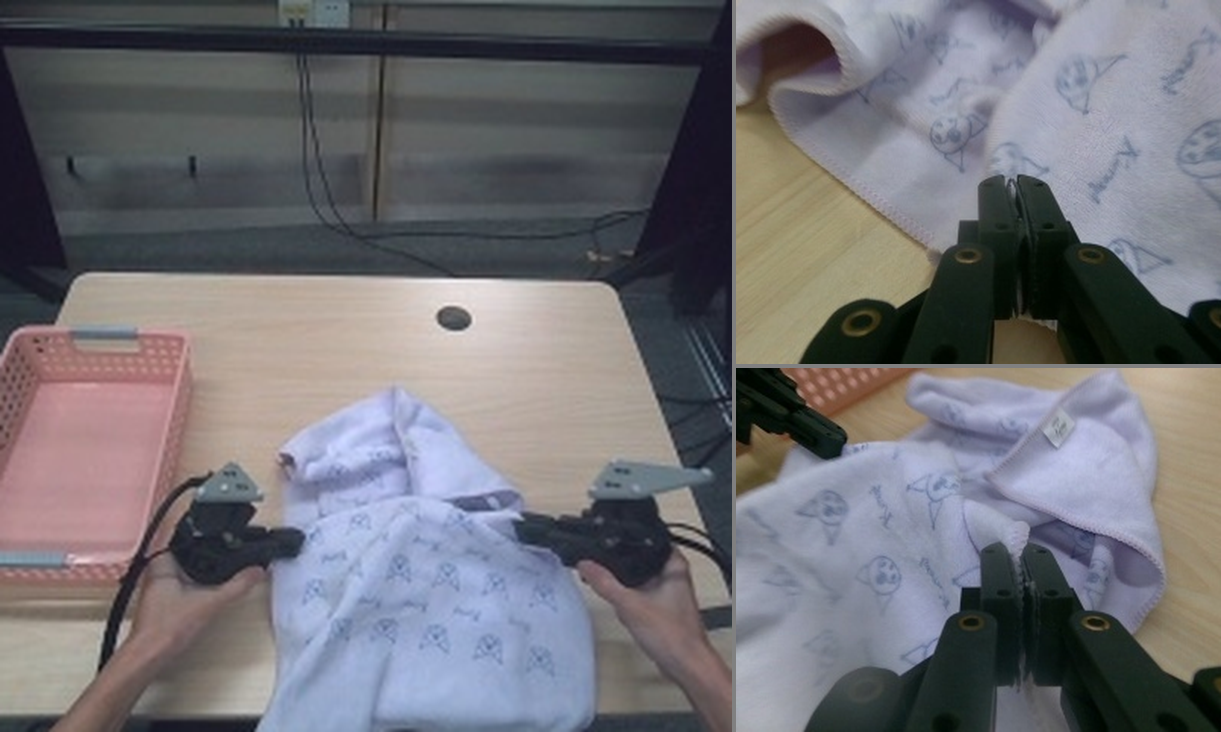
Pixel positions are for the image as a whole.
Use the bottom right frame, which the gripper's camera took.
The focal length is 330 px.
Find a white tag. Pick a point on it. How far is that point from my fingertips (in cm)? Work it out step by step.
Where the fingertips would meet: at (1009, 574), depth ≈ 11.2 cm
White tag: at (1057, 428), depth ≈ 23.0 cm
Ahead = object depth - fingertip depth = 23.0 - 11.2 = 11.8 cm
Right of the fingertips ≈ 4.3 cm
Down from the fingertips ≈ -9.4 cm
Straight-line distance = sqrt(ahead^2 + right^2 + down^2) = sqrt(11.8^2 + 4.3^2 + (-9.4)^2) = 15.7 cm
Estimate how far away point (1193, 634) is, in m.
0.16
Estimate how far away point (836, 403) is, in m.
0.38
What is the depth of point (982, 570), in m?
0.09
